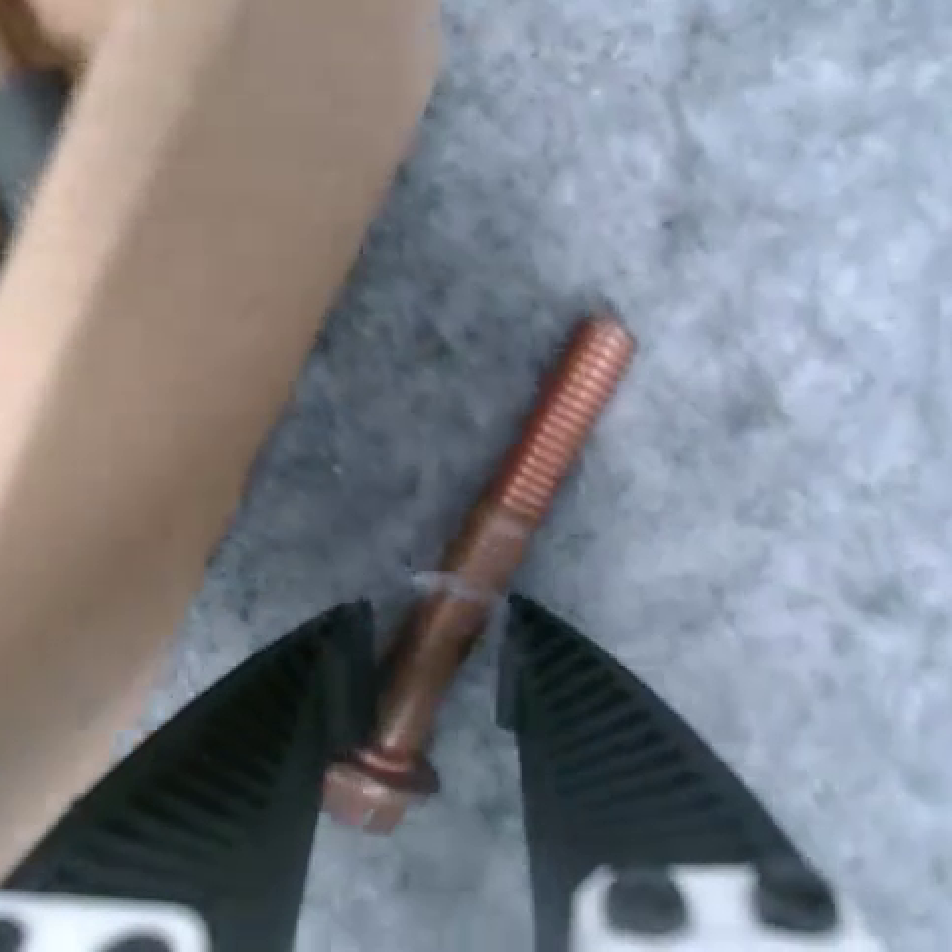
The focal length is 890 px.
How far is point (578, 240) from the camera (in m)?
0.122
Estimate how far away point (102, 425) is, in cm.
7.5
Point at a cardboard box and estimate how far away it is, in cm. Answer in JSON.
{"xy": [129, 457], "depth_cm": 8.4}
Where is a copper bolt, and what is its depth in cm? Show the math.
Position in the image: (490, 518)
Endpoints: (360, 825), (608, 314)
Span in the image = √((608 - 360)² + (825 - 314)²) = 568 px
Real span ≈ 7.5 cm
Depth = focal length · real span / span in the image = 890 · 7.5 / 568 = 11.8 cm
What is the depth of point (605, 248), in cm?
12.1
